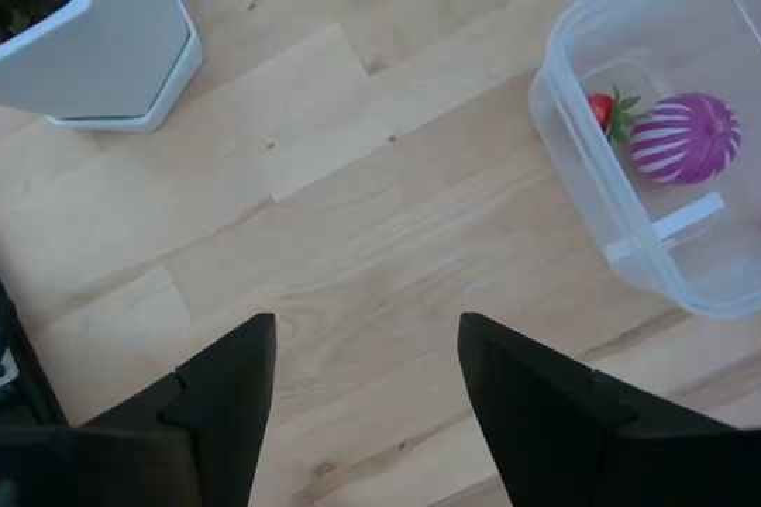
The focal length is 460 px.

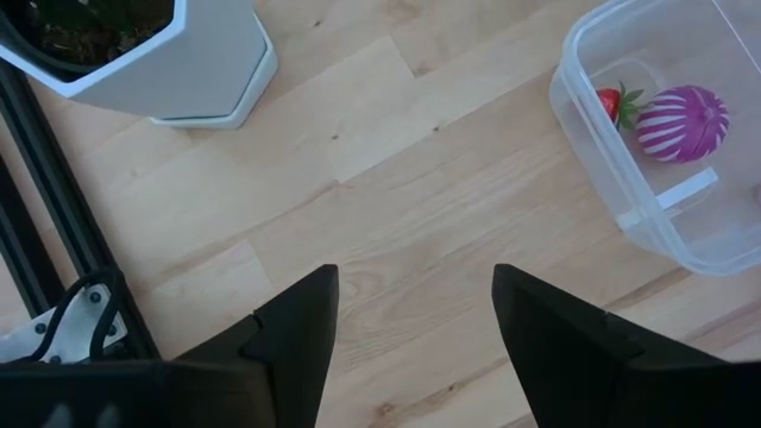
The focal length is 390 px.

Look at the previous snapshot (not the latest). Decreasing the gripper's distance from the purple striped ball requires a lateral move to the right.
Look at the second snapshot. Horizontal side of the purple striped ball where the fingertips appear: left
